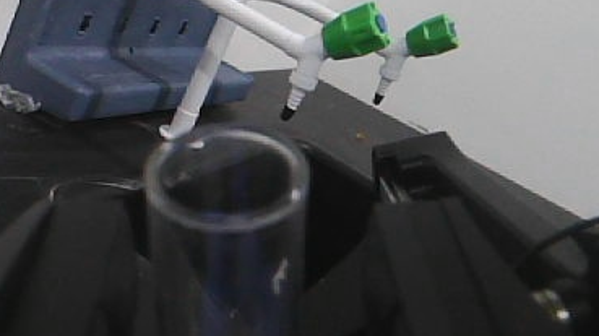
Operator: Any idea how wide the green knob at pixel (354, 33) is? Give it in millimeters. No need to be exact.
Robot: 53
